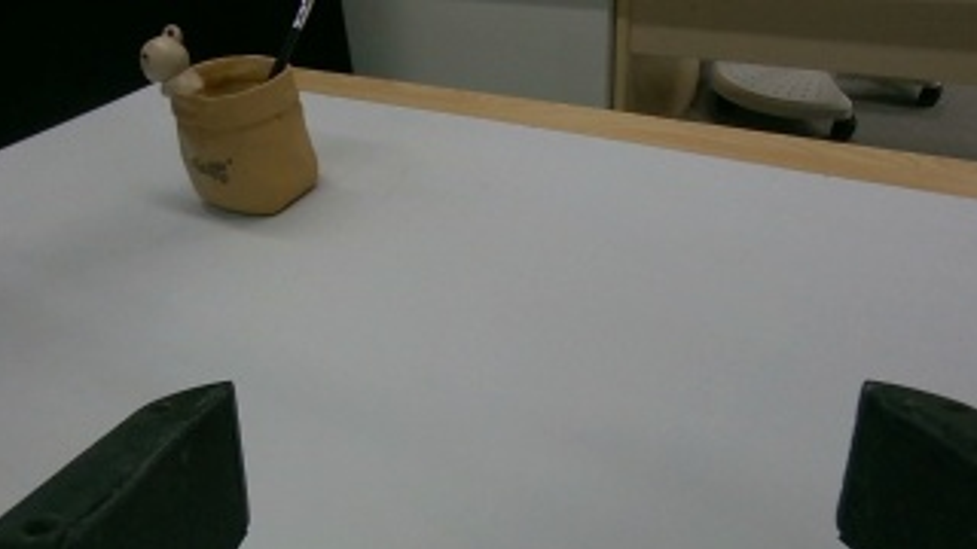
pot visible = Yep.
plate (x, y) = Plate not visible.
